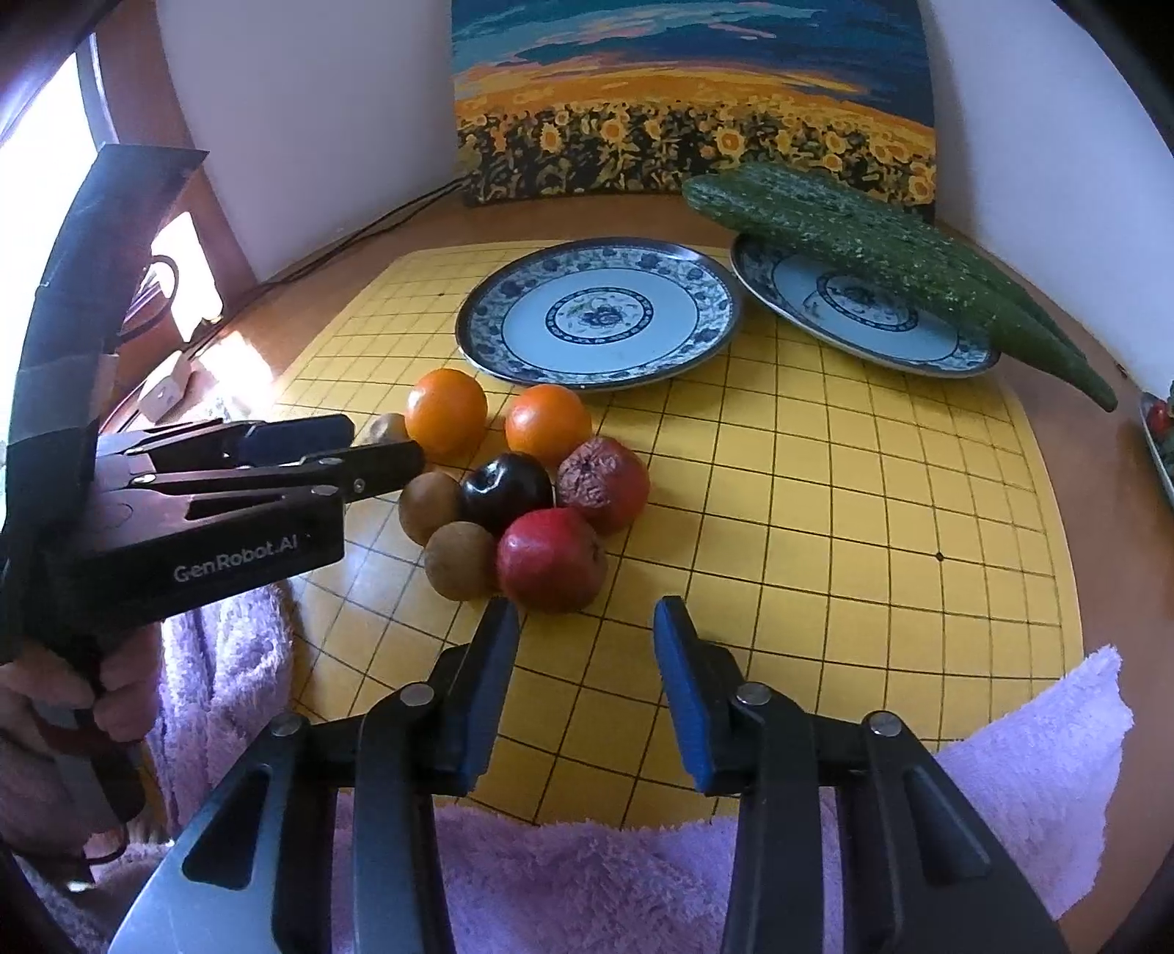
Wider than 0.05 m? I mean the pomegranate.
no
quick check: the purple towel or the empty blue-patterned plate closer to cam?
the purple towel
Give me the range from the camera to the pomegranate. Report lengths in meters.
roughly 0.115 m
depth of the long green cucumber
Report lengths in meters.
roughly 0.172 m
